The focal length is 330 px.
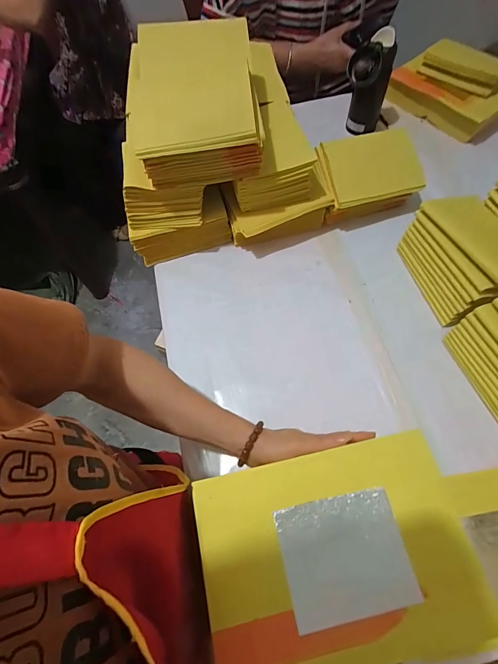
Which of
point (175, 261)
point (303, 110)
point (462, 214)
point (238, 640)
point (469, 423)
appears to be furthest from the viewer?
point (303, 110)

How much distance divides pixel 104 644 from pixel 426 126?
0.956 metres

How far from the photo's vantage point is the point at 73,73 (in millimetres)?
1325

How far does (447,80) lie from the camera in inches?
27.08

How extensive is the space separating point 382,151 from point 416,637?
2.062ft

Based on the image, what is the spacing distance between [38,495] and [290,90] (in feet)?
3.225

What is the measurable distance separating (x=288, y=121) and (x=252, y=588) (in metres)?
0.669

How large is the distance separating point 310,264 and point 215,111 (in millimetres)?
441

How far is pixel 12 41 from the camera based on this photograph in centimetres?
119.5

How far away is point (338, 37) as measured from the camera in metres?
0.741

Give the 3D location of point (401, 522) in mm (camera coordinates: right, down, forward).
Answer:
(135, 169, 292)

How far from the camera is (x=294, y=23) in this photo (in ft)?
2.446

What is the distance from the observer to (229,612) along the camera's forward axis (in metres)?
0.267

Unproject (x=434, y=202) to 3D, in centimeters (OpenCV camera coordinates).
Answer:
(28.0, -19.5, 49.7)

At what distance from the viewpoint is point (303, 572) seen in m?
0.278

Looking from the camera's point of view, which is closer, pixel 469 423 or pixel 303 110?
pixel 469 423

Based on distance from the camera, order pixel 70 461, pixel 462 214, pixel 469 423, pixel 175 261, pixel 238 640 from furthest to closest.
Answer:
1. pixel 175 261
2. pixel 462 214
3. pixel 469 423
4. pixel 238 640
5. pixel 70 461

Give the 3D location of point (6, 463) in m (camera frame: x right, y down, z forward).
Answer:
(-0.118, 0.064, 0.160)

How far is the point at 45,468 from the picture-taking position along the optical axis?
0.177 m

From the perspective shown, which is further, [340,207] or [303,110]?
[303,110]

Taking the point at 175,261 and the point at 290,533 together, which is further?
the point at 175,261

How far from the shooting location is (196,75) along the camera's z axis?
0.628 metres

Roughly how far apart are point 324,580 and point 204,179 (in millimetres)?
491
